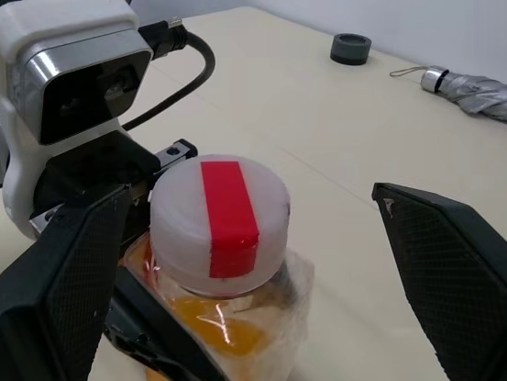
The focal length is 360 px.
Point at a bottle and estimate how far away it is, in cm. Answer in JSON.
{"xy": [214, 259], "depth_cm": 9.0}
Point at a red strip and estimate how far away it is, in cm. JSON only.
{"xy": [232, 218], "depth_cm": 9.2}
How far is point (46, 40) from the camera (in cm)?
10.4
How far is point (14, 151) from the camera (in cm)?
13.5
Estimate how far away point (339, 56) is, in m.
0.572
